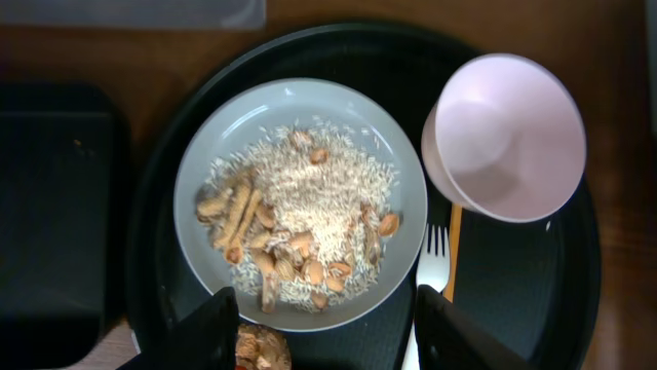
Suppose the arm on whichever side of the frame is closer handles the black tray seen at <528, 272>. Is that the left-side arm?
A: yes
B: no
Answer:
B
Which direction, right or left, would the wooden chopstick seen at <450, 284> travel in this view if relocated to the gripper's other side?
A: right
B: left
Answer:
B
With x growing to the right, is centre_x minus the wooden chopstick seen at <450, 284>'s x less than zero?
A: yes
B: no
Answer:
A
